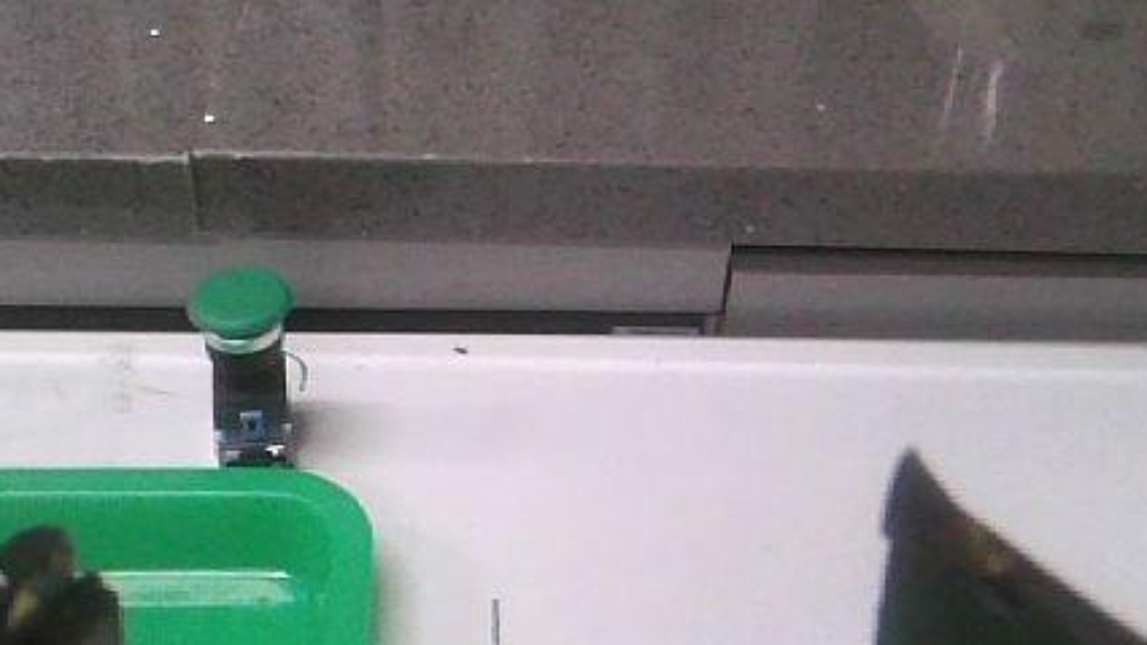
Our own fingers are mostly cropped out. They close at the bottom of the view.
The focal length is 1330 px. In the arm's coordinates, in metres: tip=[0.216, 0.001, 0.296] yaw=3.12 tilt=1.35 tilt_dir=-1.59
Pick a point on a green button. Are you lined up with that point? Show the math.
Green button: at (238, 300)
Spot straight below the gripper: below the picture
Error right in the picture ~ -0.094 m
Error up in the picture ~ 0.320 m
Picture right, in the arm's axes = (cos(yaw), sin(yaw)) = (cos(3.12), sin(3.12)) = (-1.000, 0.022)
Picture up, in the arm's axes = (-sin(yaw), cos(yaw)) = (-0.022, -1.000)
Move = error right * picture right + error up * picture up = -0.094 * (-1.000, 0.022) + 0.320 * (-0.022, -1.000) = (0.087, -0.322) m
Goal = tip + move = (0.216, 0.001) + (0.087, -0.322) = (0.303, -0.321) m
Distance to move = sqrt(0.087**2 + (-0.322)**2) = 0.334 m
Lined up (within 0.02 m)? 0.334 >= 0.02, so no
